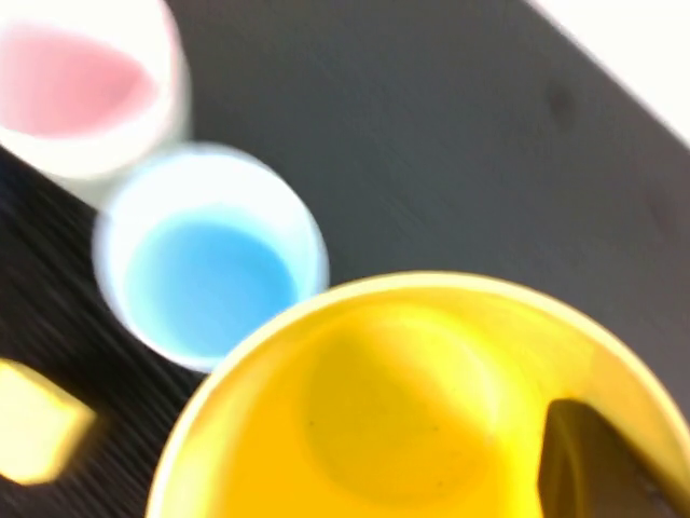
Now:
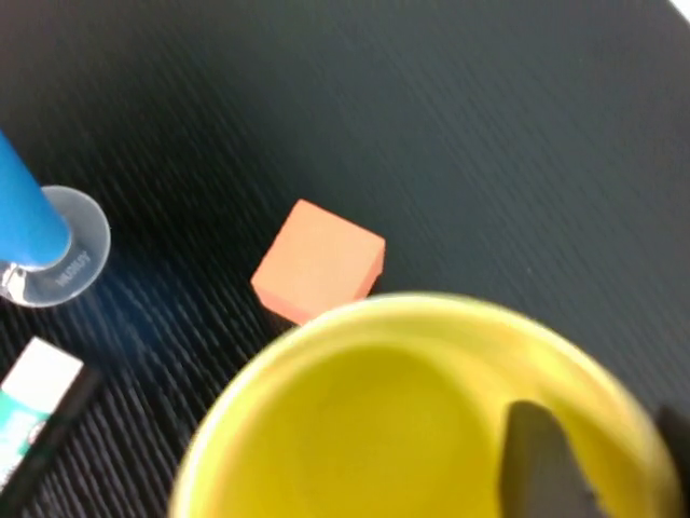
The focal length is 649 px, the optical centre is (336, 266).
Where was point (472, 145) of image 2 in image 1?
out of view
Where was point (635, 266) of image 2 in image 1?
[350, 30]
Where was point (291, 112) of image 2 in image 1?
out of view
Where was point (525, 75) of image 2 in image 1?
out of view
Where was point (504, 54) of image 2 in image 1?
out of view
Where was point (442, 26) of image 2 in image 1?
out of view
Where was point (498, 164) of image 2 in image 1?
out of view
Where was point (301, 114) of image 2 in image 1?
out of view
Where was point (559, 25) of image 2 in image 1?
out of view
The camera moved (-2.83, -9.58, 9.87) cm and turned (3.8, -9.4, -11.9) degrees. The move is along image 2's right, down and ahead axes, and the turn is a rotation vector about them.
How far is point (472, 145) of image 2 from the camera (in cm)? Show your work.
Same point in image 1: out of view, so can't triangulate
Depth by eye ≈ 28.0 cm
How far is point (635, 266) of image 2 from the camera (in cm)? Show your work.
Same point in image 1: (350, 30)
Lens distortion: small
Without the rotation = (350, 30) rotated by (-3.8, 9.4, 11.9) degrees = (500, 92)
Shift in y = 92 − 266 = -174 px
Pixels from centre = 92 − 266 = -174 px
Depth = (focal length × move down − pixels from centre × move ahead) ÷ shift = (649 × (-9.58) − (-174) × 9.87) ÷ (-174) = (-6217.42 − (-1717.38)) ÷ (-174) = -4500.04 ÷ (-174) = 25.9 cm
